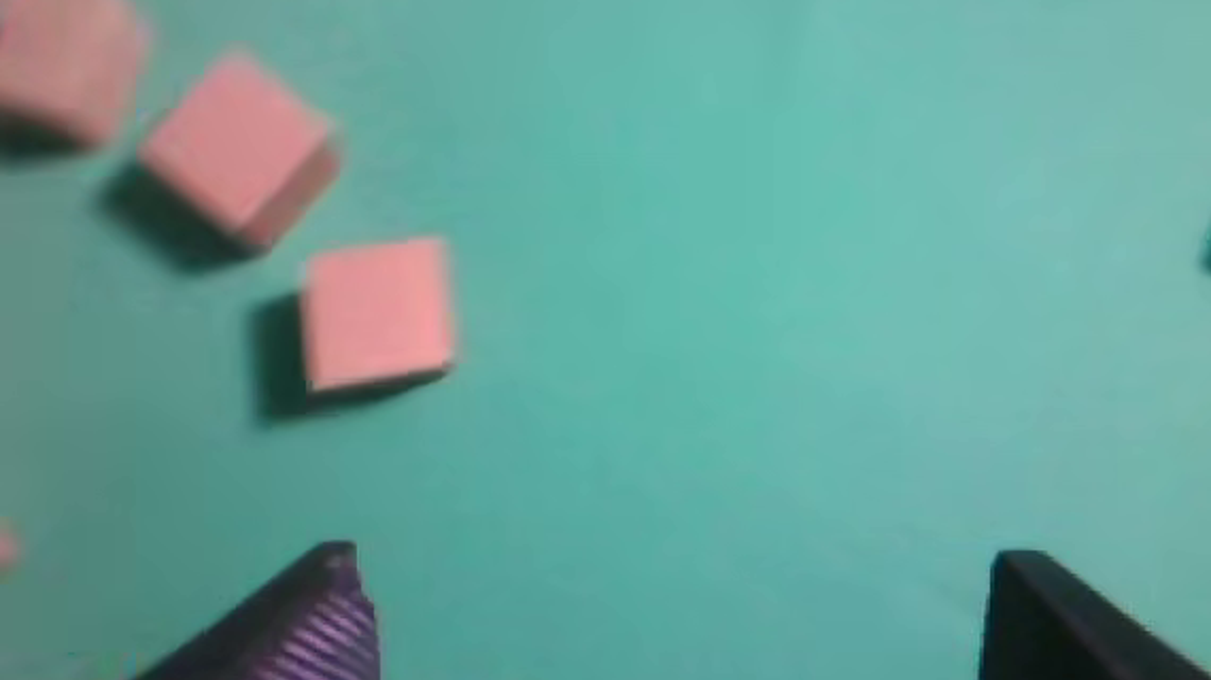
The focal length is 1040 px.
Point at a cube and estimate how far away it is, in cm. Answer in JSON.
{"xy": [243, 149], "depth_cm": 25.5}
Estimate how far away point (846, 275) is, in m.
0.299
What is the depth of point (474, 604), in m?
0.274
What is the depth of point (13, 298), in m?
0.265
